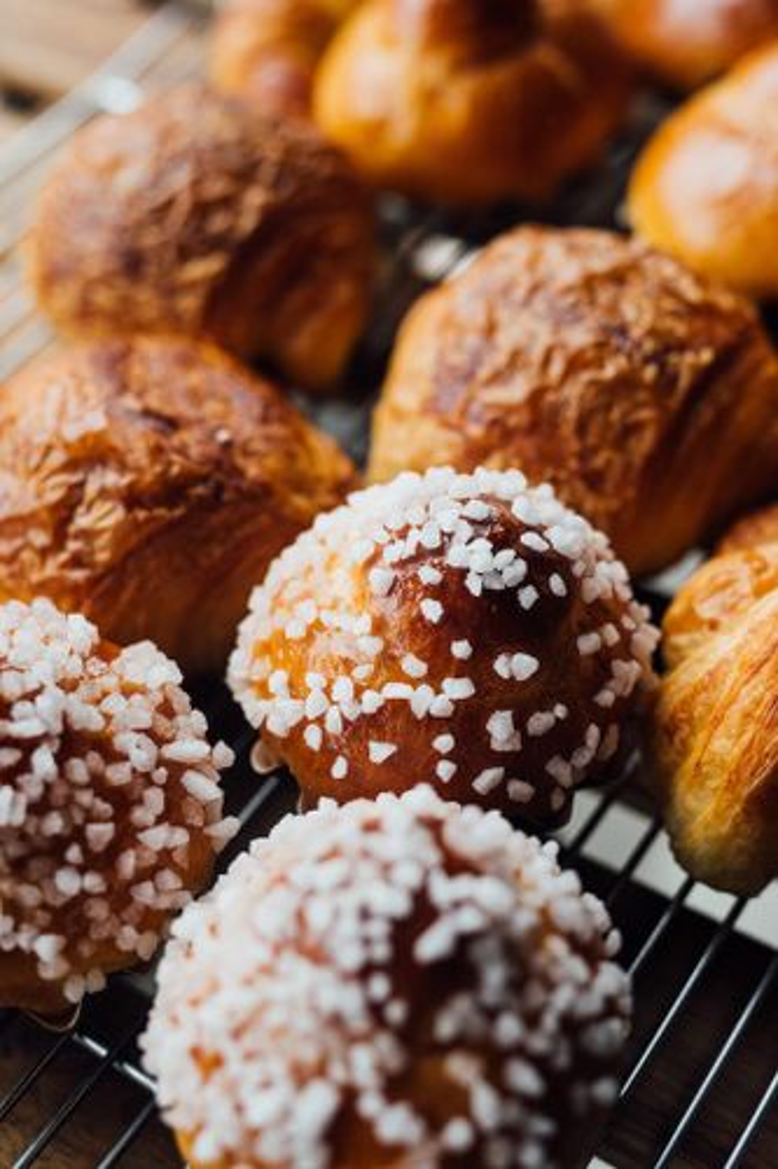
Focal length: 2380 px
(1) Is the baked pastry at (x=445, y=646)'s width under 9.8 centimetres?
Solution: Yep.
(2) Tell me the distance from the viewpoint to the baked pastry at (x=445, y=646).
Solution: 419 millimetres.
